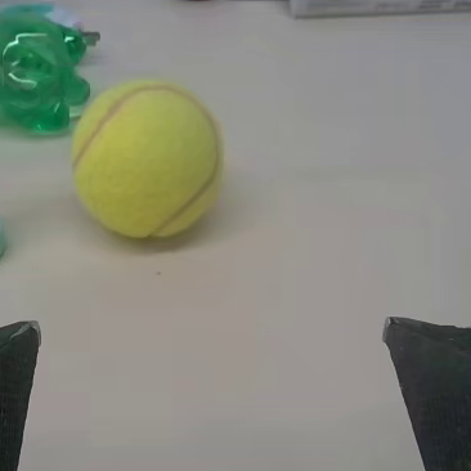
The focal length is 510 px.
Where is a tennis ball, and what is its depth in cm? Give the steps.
Location: (148, 148)
Edge pixels: (147, 81), (147, 237)
Apparent size = 237 - 81 = 156 px
Real size ≈ 6.1 cm
Distance = focal length * real size / apparent size = 510 * 6.1 / 156 = 19.9 cm
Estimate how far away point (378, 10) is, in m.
0.456
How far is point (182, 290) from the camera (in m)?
0.204
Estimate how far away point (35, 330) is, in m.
0.104
